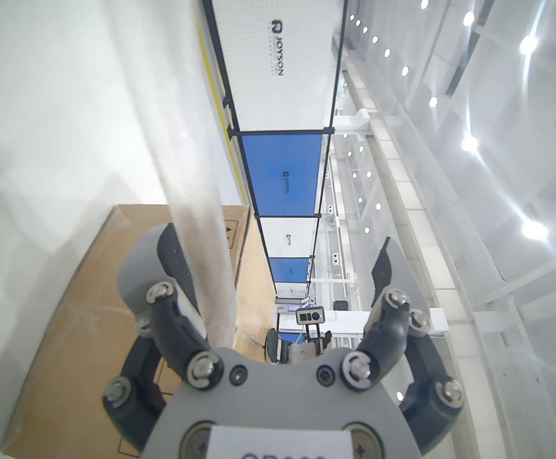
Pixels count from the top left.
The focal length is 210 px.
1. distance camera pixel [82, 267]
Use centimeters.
19.3 centimeters
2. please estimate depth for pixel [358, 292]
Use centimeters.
616.2 centimeters
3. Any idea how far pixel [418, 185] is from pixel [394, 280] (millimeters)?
6251 millimeters
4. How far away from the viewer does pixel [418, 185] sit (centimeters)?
521.0 centimeters
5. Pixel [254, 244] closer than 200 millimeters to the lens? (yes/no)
no
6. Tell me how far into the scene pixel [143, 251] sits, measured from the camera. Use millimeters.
86 millimeters
